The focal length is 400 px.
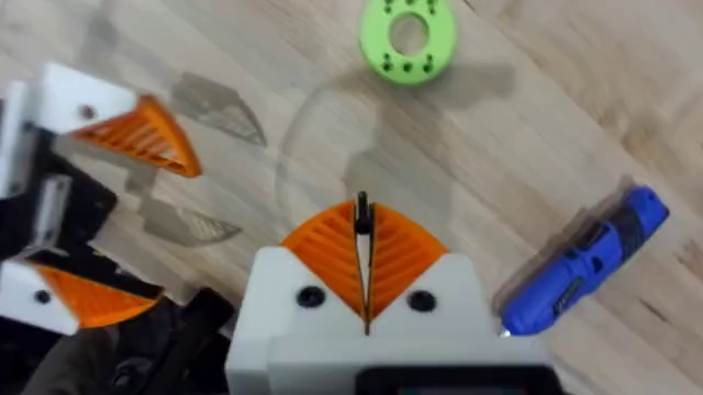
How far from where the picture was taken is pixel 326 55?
394mm

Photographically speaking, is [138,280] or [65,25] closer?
[138,280]

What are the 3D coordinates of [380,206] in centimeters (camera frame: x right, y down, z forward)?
(1.1, 0.7, 18.3)

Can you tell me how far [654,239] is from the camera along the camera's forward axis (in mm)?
446

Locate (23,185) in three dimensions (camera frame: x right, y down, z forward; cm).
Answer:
(-20.4, -0.3, 24.6)

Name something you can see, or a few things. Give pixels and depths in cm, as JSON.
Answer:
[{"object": "screw", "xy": [360, 215], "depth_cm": 18.0}, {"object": "lime-green disc", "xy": [410, 40], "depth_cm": 38.7}, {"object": "screwdriver", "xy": [581, 263], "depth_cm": 41.2}]

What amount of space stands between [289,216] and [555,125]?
294 millimetres

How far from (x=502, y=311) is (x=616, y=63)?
282 millimetres

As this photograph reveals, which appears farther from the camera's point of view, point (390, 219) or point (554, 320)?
point (554, 320)

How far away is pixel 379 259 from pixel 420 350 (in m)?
0.06

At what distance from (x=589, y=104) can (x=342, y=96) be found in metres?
0.25

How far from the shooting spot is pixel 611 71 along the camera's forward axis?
0.40 meters

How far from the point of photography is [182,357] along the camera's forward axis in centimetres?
37.3

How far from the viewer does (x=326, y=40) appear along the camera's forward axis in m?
0.39

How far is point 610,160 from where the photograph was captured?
0.42 m

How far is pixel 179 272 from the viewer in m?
0.46

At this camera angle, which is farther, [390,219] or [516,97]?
[516,97]

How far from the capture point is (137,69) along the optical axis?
39.8 cm
